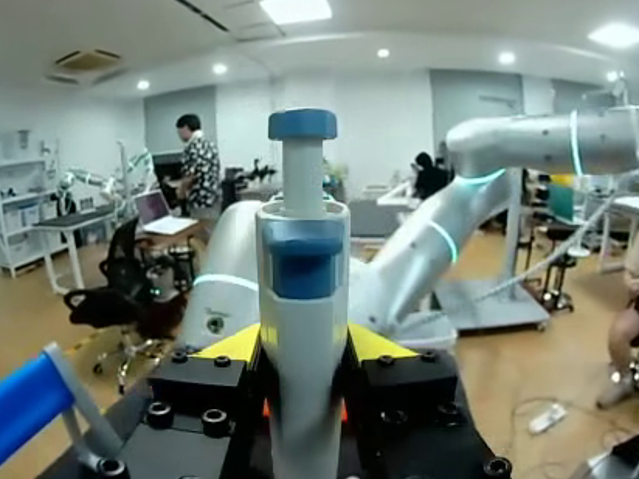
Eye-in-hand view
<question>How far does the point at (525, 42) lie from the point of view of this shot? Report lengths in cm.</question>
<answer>295.1 centimeters.</answer>
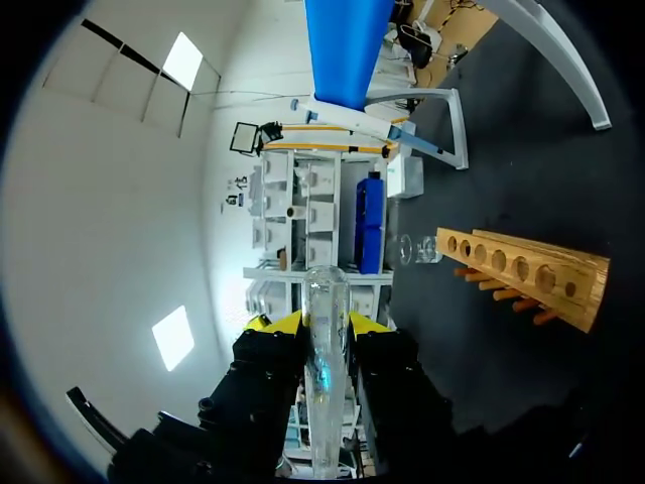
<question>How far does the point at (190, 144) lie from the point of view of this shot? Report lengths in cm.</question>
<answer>197.4 centimeters.</answer>
